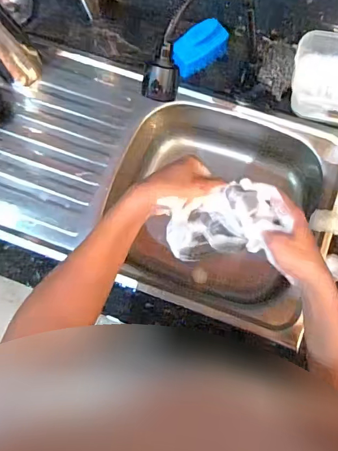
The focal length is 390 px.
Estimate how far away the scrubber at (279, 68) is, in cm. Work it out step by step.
Edges: (284, 41), (276, 100)
Actual span: about 11.0 cm
Span in the image = sqrt((284 - 276)^2 + (100 - 41)^2) = 60 px
Distance from the camera = focal length * actual span / span in the image = 390 * 11.0 / 60 = 71.5 cm
